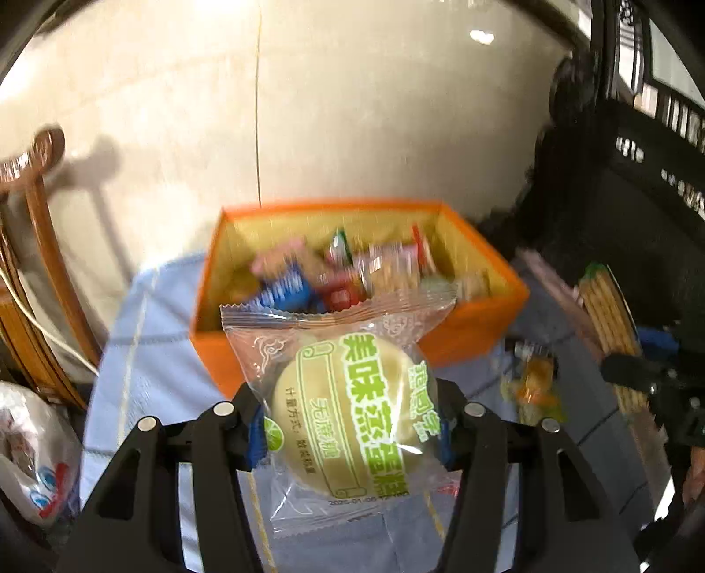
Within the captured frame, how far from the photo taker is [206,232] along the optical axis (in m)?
0.396

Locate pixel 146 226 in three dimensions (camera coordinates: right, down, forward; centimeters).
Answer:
(-33.8, -10.8, 35.5)

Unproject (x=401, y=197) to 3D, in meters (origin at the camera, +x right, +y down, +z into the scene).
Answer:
(0.090, -0.157, 0.431)

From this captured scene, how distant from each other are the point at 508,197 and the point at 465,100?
23.4 cm

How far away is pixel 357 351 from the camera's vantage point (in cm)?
8.9

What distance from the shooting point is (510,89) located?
30.2 cm

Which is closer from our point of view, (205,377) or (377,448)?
(377,448)

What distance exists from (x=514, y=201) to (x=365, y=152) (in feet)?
1.140

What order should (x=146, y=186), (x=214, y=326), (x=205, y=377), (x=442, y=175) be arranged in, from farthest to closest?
(x=442, y=175) → (x=146, y=186) → (x=205, y=377) → (x=214, y=326)

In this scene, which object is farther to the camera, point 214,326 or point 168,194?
point 168,194

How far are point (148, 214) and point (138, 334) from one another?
19.6 centimetres

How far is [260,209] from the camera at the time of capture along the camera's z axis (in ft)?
1.074

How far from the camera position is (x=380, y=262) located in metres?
0.306

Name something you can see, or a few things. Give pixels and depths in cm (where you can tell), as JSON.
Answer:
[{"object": "wooden chair", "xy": [57, 272]}, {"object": "open orange box", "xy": [476, 326], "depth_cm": 24.6}, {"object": "white plastic bag", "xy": [35, 459]}, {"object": "cracker pack", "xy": [608, 318]}, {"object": "blue checked cloth", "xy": [146, 366], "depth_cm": 25.9}]

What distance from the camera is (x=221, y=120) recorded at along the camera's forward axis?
284 millimetres

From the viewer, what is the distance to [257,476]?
0.199 m

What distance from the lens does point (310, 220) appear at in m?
0.358

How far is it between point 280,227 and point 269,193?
7.2cm
